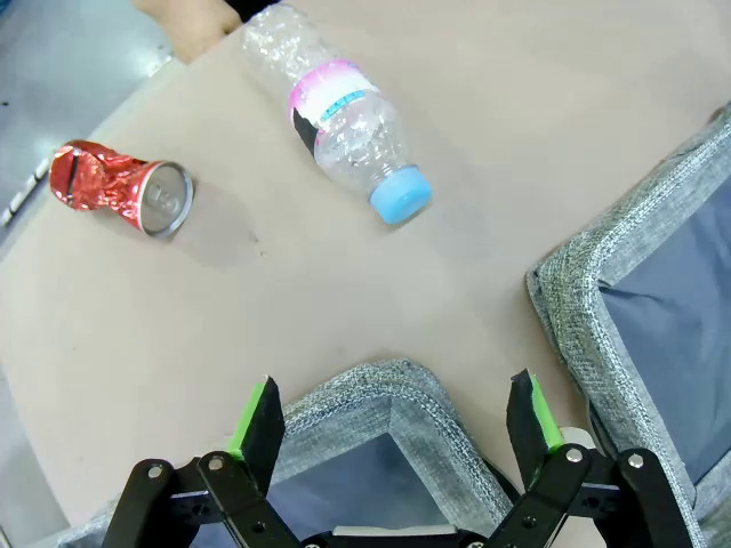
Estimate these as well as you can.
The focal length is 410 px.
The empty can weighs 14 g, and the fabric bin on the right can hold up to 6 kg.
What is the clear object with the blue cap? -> A plastic bottle
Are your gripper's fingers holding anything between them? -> No, nothing
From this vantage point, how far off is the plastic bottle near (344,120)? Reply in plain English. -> That's 207 mm.
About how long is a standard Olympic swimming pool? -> A standard Olympic swimming pool is 50 metres long.
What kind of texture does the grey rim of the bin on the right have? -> Woven, fabric-like
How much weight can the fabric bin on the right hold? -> The fabric bin on the right can hold up to 6 kg.
